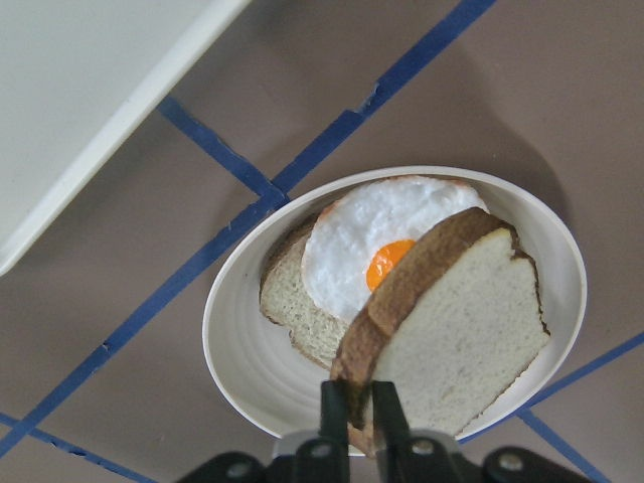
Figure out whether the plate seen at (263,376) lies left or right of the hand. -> Left
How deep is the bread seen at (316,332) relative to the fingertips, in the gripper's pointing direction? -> 89 mm
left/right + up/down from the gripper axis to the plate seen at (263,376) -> Left 48 mm, then down 34 mm
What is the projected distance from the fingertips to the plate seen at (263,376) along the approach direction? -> 112 mm
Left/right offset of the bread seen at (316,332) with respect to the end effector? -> Left 16 mm
